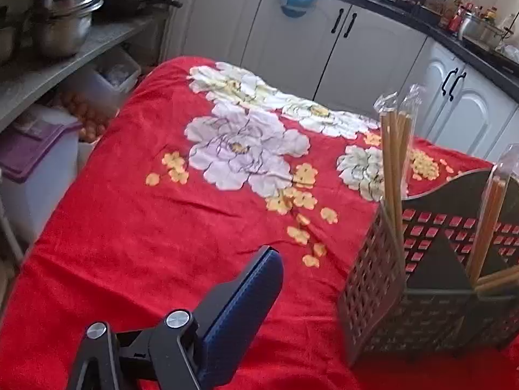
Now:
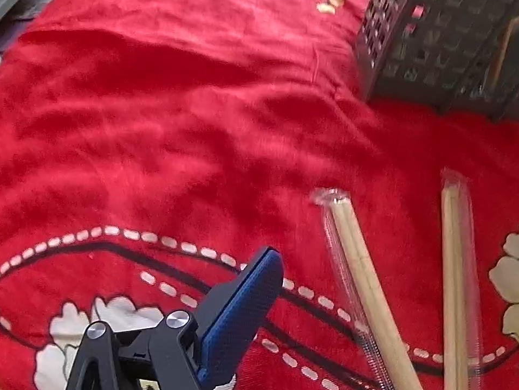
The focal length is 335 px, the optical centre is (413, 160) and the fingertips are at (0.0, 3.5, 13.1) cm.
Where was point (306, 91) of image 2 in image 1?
[304, 373]
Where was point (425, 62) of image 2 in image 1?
[396, 341]
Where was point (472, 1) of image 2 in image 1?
[432, 309]
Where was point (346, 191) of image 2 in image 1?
out of view
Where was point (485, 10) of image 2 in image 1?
[443, 310]
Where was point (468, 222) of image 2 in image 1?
out of view
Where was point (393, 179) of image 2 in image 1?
out of view
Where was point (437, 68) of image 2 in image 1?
[407, 342]
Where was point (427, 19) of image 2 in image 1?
[396, 324]
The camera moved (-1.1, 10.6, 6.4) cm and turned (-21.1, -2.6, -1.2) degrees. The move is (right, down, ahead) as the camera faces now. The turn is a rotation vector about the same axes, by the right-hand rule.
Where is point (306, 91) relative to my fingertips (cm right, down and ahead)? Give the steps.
Same point in image 1: (304, 373)
Lens distortion: too large to triangulate
Estimated depth ≈ 17.4 cm
Right of the camera ≈ -5.9 cm
Down from the camera ≈ -3.7 cm
Offset = (right, down, depth) - fingertips = (-5.9, -3.7, 17.4) - (0.0, 3.5, 13.1) = (-5.9, -7.2, 4.3) cm
Would the fingertips close on that exact spot? no
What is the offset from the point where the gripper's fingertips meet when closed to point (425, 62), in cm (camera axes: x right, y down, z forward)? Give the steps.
Same point in image 1: (396, 341)
Lens distortion: too large to triangulate
Estimated depth ≈ 19.9 cm
Right of the camera ≈ 0.7 cm
Down from the camera ≈ -6.0 cm
Offset = (right, down, depth) - fingertips = (0.7, -6.0, 19.9) - (0.0, 3.5, 13.1) = (0.7, -9.5, 6.8) cm
Would the fingertips close on that exact spot? no
